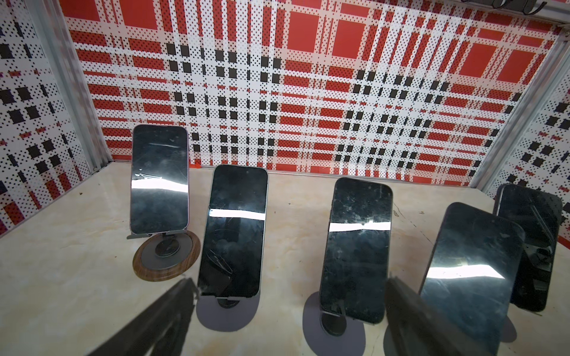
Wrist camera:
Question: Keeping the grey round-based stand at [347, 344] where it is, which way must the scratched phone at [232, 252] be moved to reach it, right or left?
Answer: right

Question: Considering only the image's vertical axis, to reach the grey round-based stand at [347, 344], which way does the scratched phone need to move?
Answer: down

